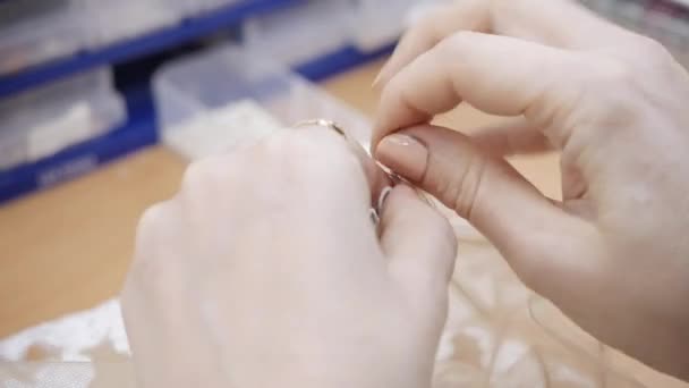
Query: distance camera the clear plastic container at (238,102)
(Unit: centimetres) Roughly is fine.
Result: 84
